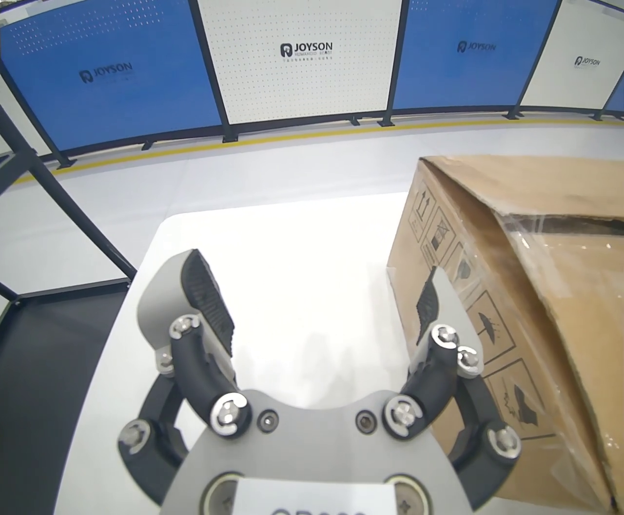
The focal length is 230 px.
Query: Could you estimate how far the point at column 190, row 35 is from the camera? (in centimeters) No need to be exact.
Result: 147
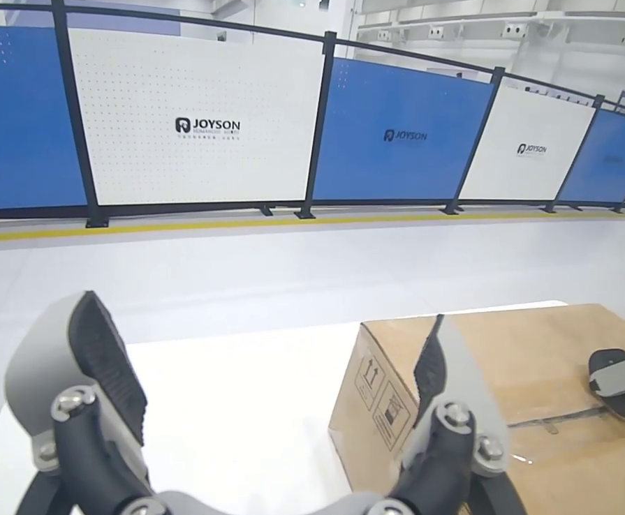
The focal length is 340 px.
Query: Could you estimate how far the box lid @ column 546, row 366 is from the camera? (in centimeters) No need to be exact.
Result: 28
